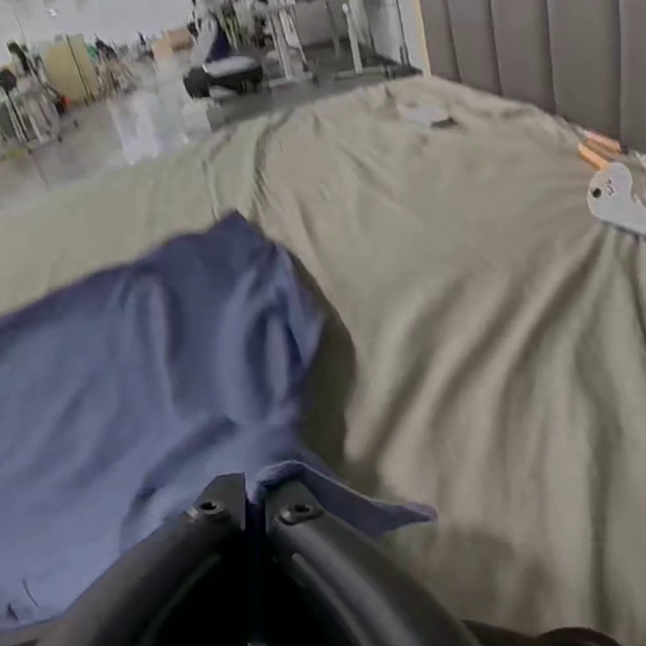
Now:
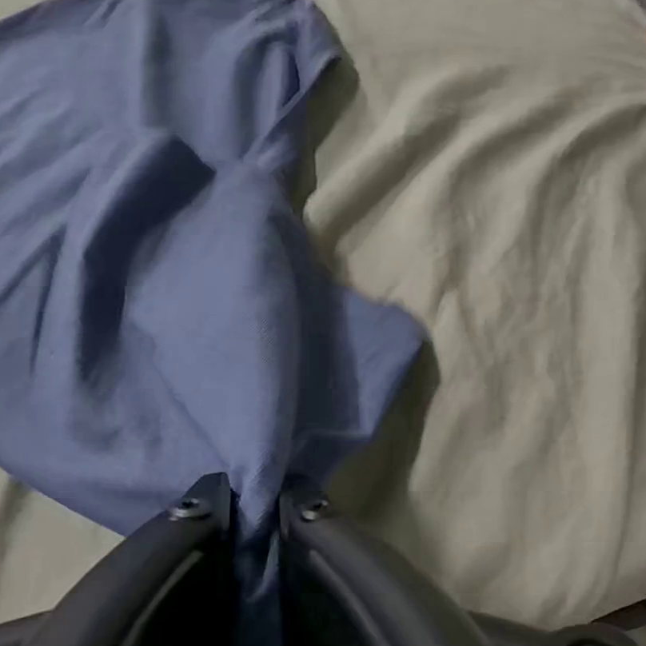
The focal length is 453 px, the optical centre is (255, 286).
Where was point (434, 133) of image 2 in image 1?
[412, 378]
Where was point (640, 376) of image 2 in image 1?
[600, 527]
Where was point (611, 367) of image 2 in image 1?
[574, 530]
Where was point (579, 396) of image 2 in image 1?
[550, 561]
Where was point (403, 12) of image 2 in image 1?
[367, 242]
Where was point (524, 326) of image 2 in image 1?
[501, 524]
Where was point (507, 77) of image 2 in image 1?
[463, 289]
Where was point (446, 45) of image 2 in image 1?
[408, 272]
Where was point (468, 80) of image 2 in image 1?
[431, 307]
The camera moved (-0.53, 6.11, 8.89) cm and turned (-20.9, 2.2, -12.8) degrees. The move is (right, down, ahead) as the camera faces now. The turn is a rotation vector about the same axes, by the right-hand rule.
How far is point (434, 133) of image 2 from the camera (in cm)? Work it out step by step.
In image 1: (412, 378)
Lens distortion: too large to triangulate
Depth ≈ 24.3 cm
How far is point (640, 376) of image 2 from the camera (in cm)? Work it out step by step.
In image 1: (600, 527)
Lens distortion: too large to triangulate
Depth ≈ 14.8 cm
